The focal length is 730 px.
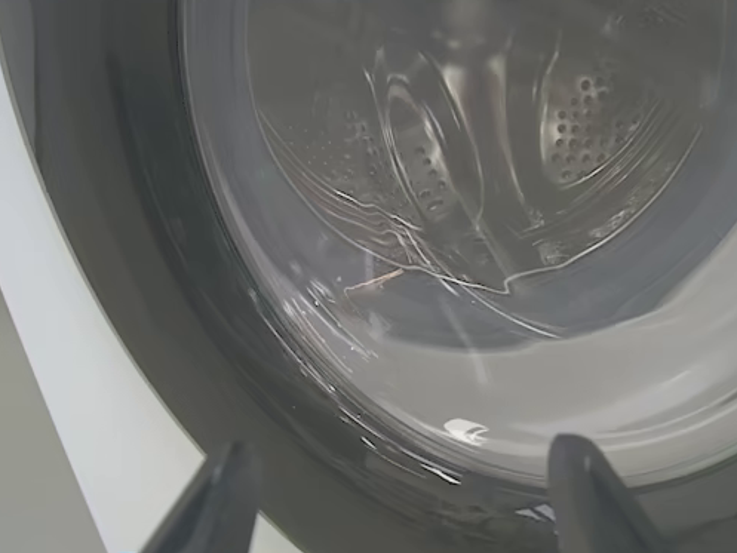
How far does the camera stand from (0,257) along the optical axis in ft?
1.42

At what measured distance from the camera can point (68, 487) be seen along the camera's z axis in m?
0.81

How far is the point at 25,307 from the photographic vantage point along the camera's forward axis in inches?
17.64

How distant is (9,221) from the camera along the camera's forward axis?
1.381 ft
